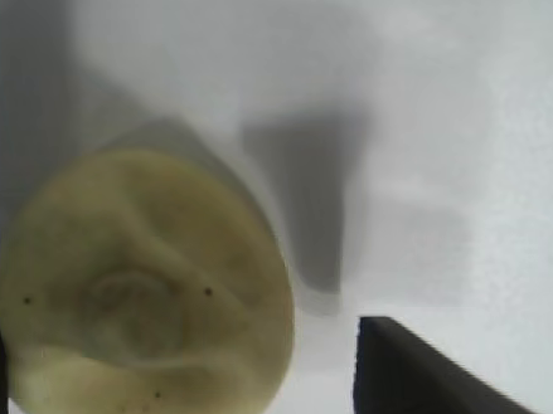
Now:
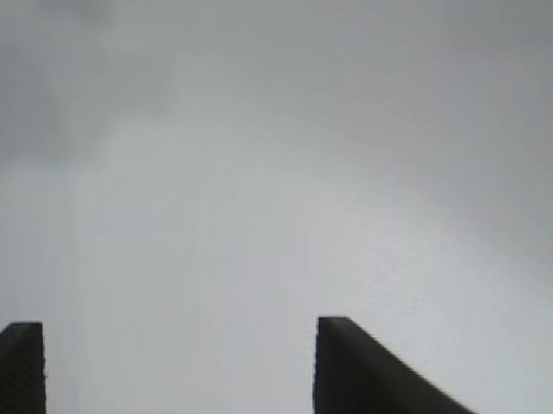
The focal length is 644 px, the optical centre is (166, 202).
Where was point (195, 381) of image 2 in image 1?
out of view
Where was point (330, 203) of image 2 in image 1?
out of view
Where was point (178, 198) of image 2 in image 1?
[247, 69]
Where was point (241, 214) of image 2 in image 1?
[380, 107]
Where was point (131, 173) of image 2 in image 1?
[152, 12]
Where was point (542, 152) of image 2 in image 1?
out of view
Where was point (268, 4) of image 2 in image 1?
out of view
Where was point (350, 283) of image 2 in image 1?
out of view
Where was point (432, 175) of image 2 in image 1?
out of view
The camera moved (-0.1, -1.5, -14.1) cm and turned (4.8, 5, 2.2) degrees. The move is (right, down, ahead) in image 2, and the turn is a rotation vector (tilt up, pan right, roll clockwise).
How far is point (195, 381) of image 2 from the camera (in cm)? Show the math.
In image 1: out of view, so can't triangulate
Estimated depth ≈ 29.1 cm
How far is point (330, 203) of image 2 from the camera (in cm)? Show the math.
In image 1: out of view, so can't triangulate
Estimated depth ≈ 27.8 cm
